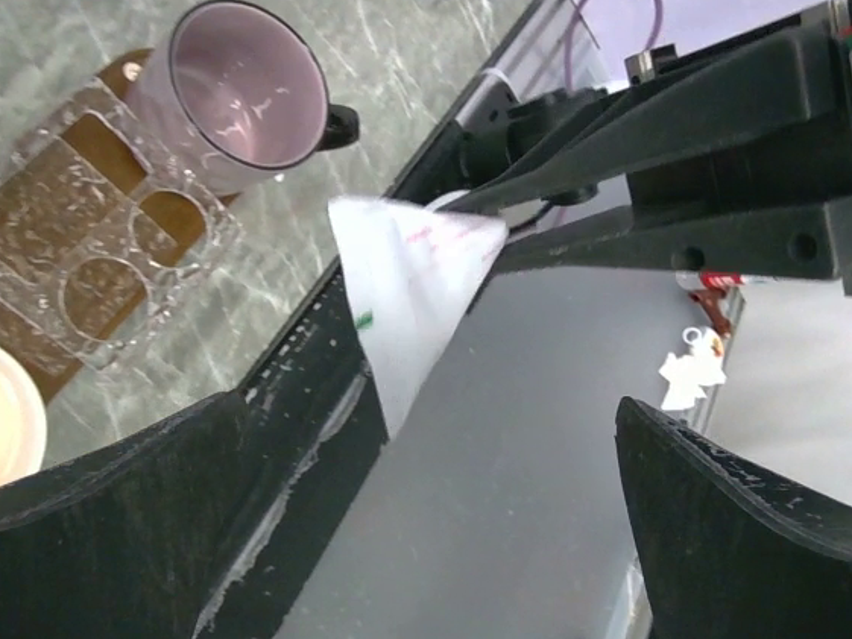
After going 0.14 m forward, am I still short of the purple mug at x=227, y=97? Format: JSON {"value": true}
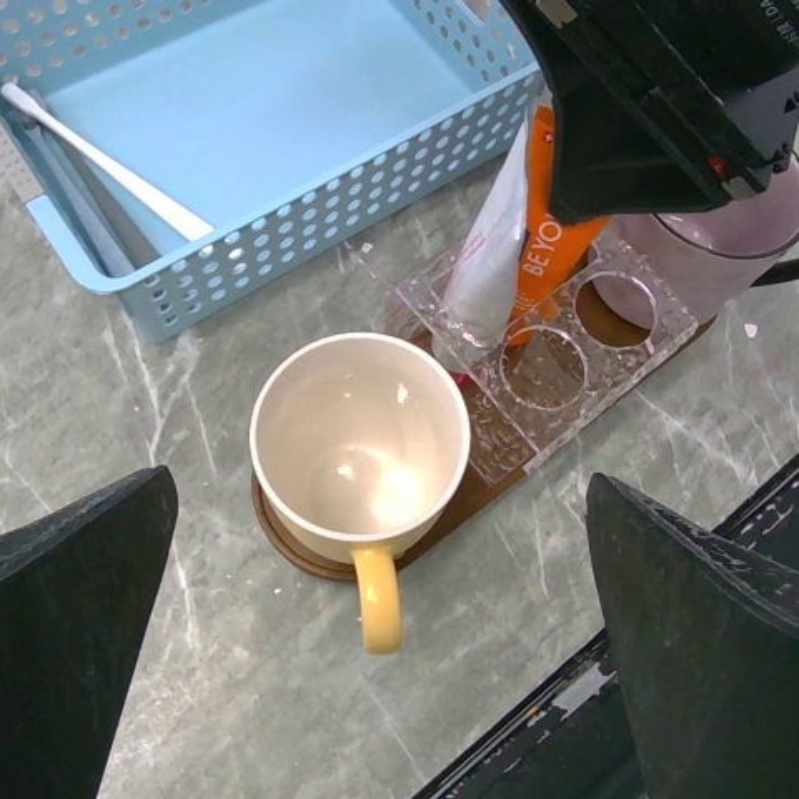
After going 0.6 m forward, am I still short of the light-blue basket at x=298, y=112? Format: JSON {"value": false}
